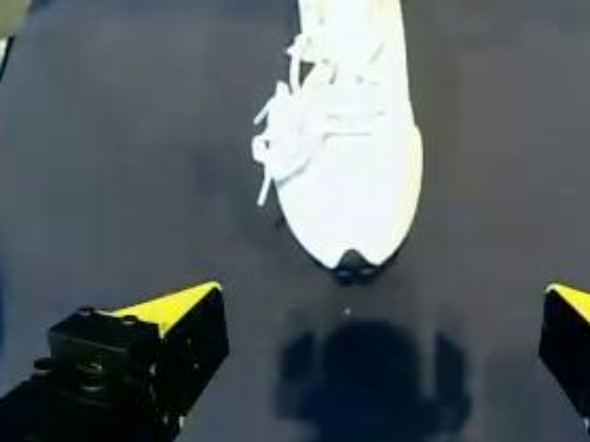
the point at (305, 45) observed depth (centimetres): 27.2
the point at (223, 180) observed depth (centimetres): 34.9
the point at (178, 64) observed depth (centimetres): 37.6
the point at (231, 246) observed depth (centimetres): 33.8
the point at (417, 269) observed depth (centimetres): 31.2
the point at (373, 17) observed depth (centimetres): 26.0
